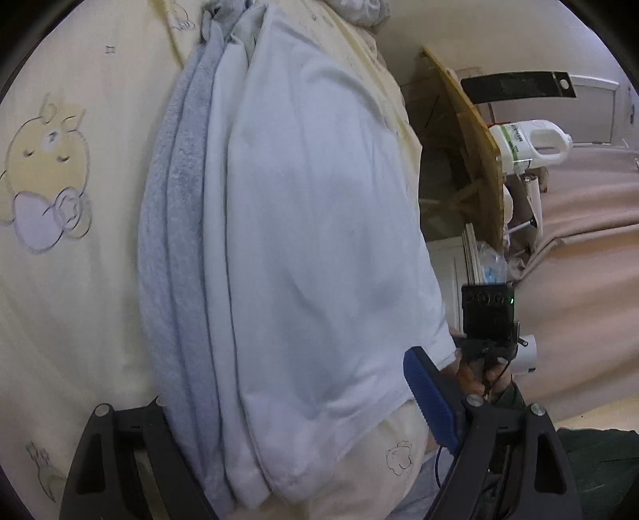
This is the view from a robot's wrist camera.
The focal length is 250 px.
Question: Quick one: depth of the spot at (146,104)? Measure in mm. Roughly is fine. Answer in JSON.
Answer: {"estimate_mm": 75}

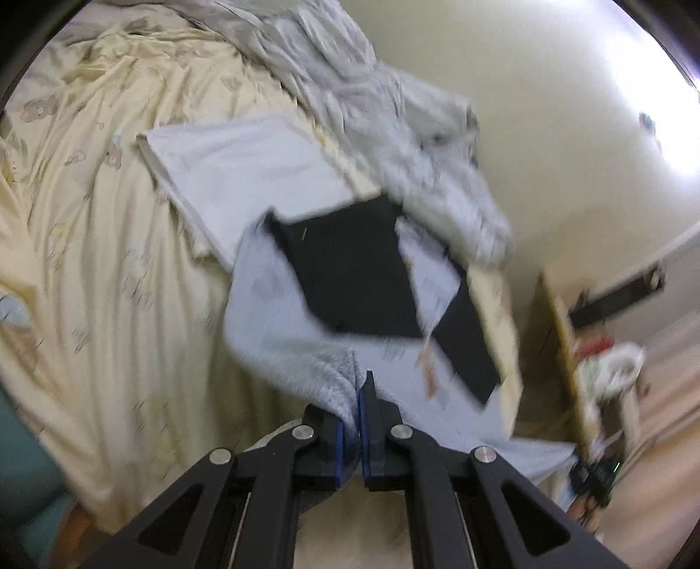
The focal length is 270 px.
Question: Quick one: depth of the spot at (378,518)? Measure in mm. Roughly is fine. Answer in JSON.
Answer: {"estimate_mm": 256}

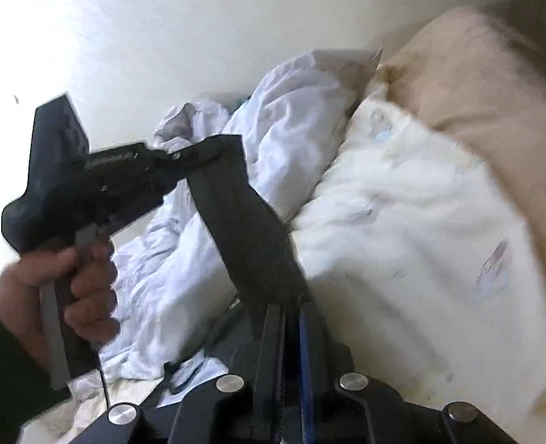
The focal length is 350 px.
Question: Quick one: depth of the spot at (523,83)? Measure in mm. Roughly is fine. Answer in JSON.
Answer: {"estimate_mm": 234}

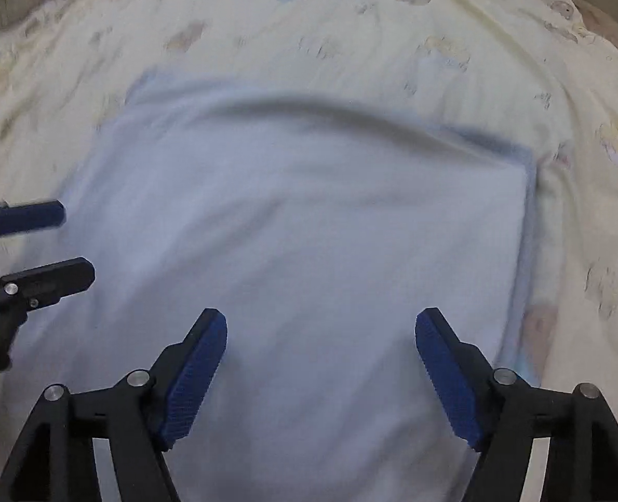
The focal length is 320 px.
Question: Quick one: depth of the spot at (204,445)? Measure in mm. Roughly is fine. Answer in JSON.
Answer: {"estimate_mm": 129}

